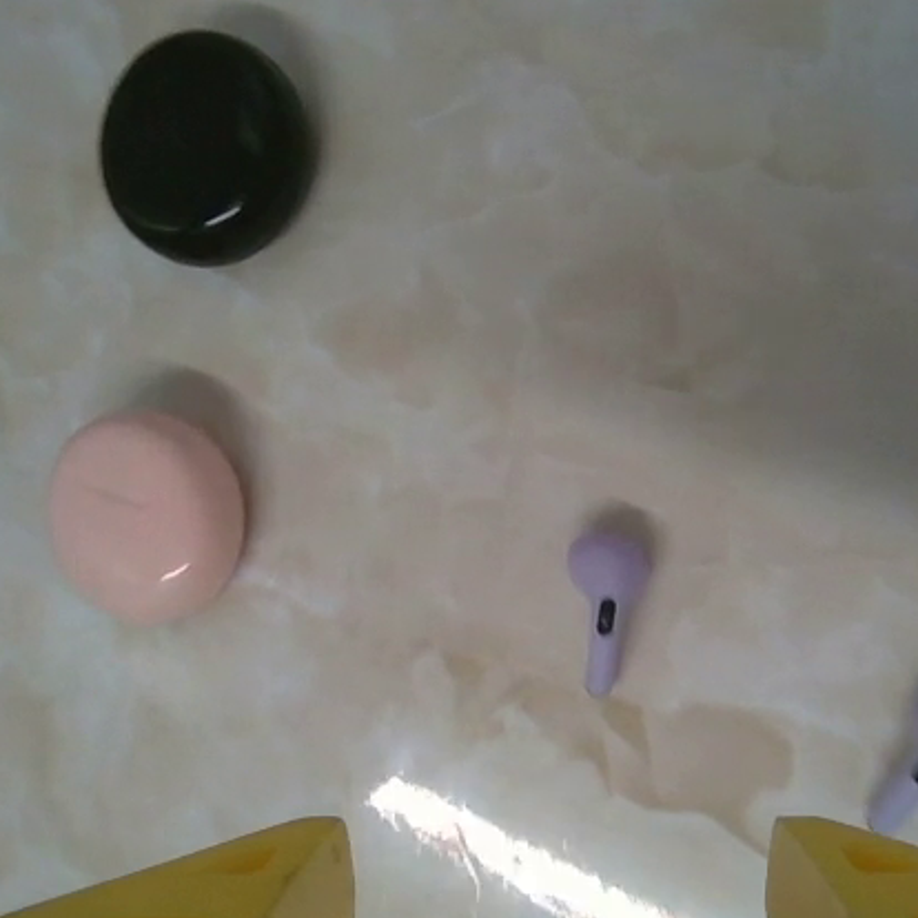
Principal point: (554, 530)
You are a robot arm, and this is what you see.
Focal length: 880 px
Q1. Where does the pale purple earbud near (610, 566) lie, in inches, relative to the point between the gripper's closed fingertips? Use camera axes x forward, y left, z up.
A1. [3.0, -0.4, 1.1]

